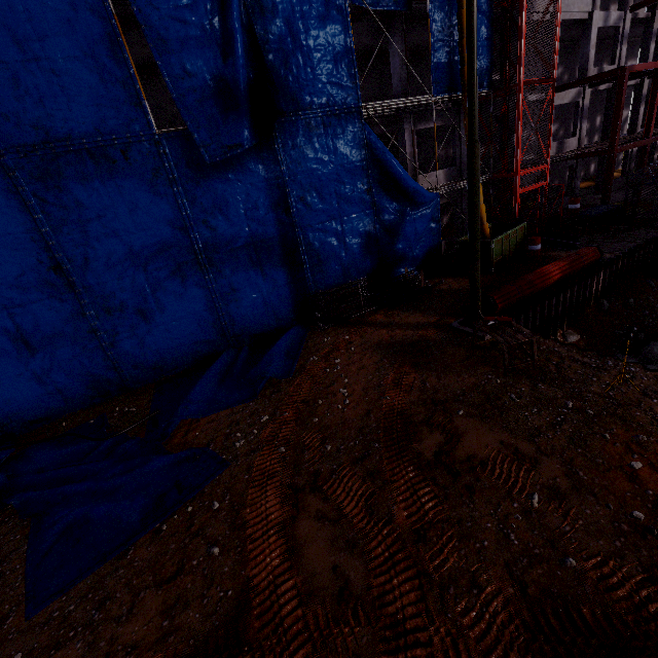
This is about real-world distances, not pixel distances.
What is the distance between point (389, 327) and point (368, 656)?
980 centimetres

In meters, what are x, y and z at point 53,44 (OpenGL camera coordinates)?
(-7.46, 7.72, -8.93)

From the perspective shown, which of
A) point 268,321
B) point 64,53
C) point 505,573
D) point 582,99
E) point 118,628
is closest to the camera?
point 505,573

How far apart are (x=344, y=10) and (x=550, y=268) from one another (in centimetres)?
1253

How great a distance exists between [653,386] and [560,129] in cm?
3072

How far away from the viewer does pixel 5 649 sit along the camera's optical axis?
207 inches

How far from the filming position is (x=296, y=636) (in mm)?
4707

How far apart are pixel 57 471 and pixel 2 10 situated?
39.1 feet

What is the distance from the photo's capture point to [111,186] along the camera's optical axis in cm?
1037

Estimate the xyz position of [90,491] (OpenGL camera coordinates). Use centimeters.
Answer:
(-570, -390, -788)

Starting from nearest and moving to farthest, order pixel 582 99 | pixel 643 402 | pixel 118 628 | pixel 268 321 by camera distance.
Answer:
pixel 118 628 < pixel 643 402 < pixel 268 321 < pixel 582 99

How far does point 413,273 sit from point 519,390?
373 inches

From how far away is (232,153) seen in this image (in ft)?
36.9

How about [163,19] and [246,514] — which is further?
[163,19]

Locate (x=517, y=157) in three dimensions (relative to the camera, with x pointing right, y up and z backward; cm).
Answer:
(981, 890, -1711)

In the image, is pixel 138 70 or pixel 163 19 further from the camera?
pixel 138 70

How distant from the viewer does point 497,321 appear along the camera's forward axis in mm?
9148

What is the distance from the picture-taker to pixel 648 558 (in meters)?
4.68

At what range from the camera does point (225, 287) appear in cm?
1291

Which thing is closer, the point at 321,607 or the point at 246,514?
the point at 321,607

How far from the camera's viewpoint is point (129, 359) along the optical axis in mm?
11992

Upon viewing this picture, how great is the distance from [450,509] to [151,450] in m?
7.57

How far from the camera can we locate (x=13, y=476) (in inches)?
355
